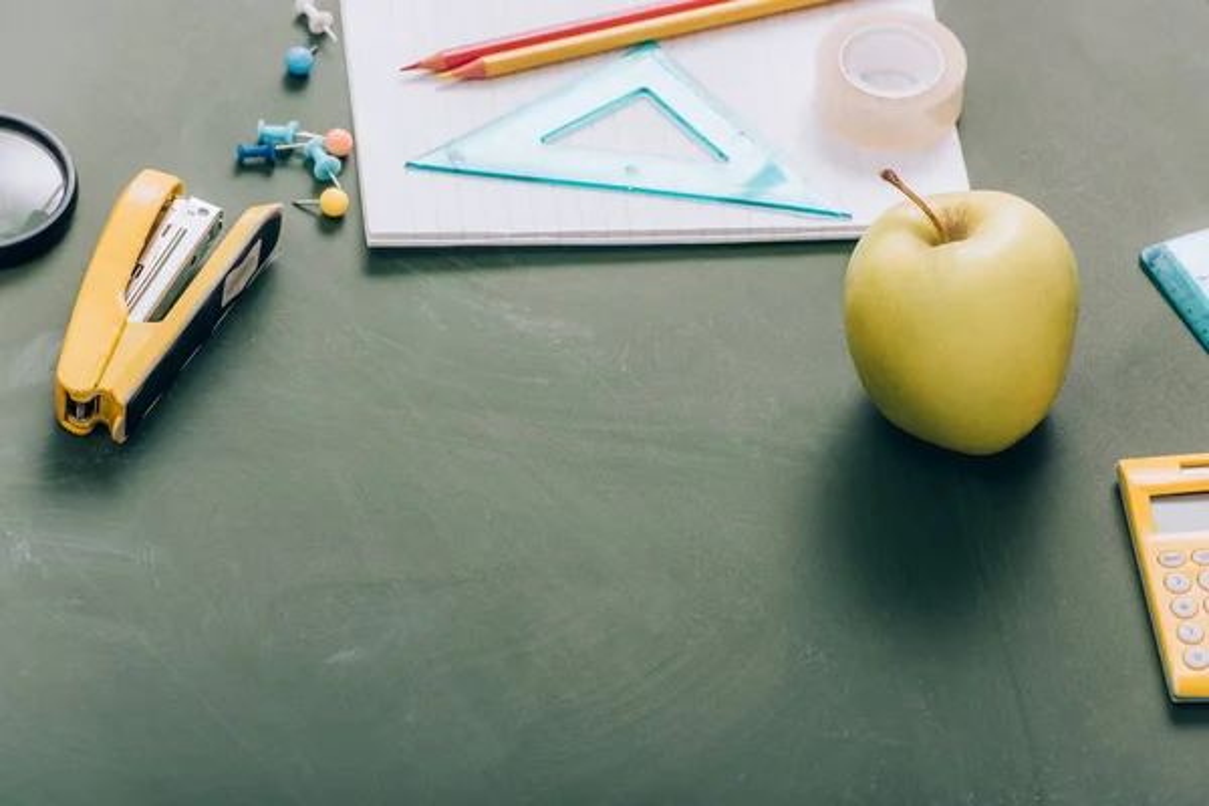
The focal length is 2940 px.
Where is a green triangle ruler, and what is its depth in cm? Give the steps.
Pixel: (633, 172)
Endpoints: (412, 160), (851, 216)
Span in pixels = √((851 - 412)² + (216 - 160)²) = 443 px
Real span ≈ 15.2 cm
Distance = focal length × real span / span in pixels = 2940 × 15.2 / 443 = 100.9 cm
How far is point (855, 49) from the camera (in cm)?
102.8
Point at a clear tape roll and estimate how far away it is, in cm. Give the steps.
Pixel: (889, 79)
Endpoints: (817, 75), (964, 83)
Span in pixels = √((964 - 817)² + (83 - 75)²) = 147 px
Real span ≈ 5.1 cm
Distance = focal length × real span / span in pixels = 2940 × 5.1 / 147 = 102.0 cm
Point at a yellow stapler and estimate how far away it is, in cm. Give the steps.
Pixel: (154, 299)
Endpoints: (67, 430), (214, 206)
Span in pixels = √((214 - 67)² + (430 - 206)²) = 268 px
Real span ≈ 8.6 cm
Distance = focal length × real span / span in pixels = 2940 × 8.6 / 268 = 94.3 cm
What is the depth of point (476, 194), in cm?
99.7
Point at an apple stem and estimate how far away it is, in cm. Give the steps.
Pixel: (917, 202)
Endpoints: (885, 170), (952, 238)
Span in pixels = √((952 - 885)² + (238 - 170)²) = 95 px
Real span ≈ 3.0 cm
Distance = focal length × real span / span in pixels = 2940 × 3.0 / 95 = 92.8 cm
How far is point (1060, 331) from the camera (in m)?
0.92
